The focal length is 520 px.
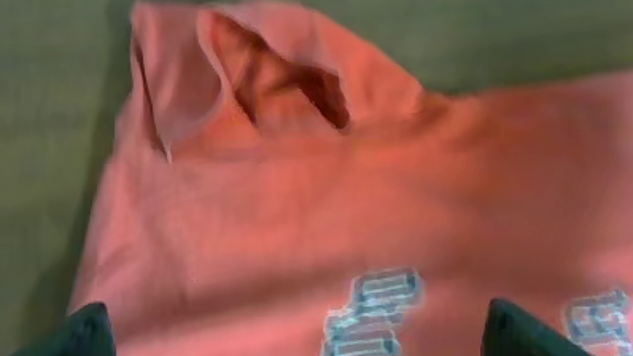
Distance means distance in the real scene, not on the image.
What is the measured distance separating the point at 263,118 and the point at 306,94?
3.1cm

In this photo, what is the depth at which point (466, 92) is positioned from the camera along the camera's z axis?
0.37 metres

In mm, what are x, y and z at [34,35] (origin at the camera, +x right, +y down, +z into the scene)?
(-160, -81, 283)

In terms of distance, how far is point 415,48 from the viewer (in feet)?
1.20

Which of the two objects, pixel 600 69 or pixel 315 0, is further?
pixel 600 69

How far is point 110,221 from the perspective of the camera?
0.28 meters

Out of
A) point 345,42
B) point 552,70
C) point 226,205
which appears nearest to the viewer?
point 226,205

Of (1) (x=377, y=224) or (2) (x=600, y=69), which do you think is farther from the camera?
(2) (x=600, y=69)

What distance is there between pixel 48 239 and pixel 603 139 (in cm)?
39.4

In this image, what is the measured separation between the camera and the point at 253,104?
1.017 ft

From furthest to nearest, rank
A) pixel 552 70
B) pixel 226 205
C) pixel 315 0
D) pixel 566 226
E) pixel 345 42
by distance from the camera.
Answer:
pixel 552 70, pixel 566 226, pixel 315 0, pixel 345 42, pixel 226 205

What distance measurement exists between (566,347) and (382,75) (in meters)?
0.28

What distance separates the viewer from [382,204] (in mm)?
332

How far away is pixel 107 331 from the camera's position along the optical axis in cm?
9.5

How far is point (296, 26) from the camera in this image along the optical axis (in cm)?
30.5

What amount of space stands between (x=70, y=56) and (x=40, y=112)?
1.45 inches

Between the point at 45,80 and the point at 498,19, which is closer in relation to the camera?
the point at 45,80

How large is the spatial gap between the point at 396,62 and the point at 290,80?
8.7 centimetres

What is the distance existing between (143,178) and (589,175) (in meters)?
0.32

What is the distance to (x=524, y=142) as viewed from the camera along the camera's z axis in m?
0.38

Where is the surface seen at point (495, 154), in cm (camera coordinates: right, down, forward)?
(12.6, -1.7, 36.8)

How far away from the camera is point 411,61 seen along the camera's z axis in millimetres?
363

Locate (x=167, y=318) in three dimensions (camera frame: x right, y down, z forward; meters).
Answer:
(-0.079, 0.074, 0.276)
